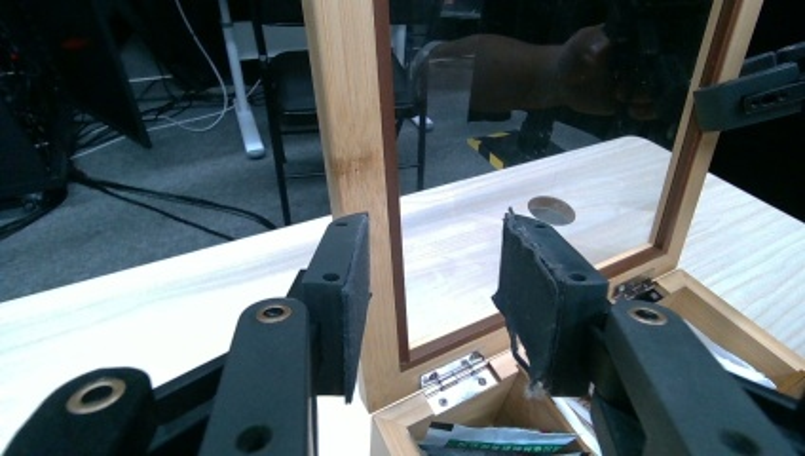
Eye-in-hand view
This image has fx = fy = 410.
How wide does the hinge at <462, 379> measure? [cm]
about 1.8cm
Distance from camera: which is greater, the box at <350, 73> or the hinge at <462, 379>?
the hinge
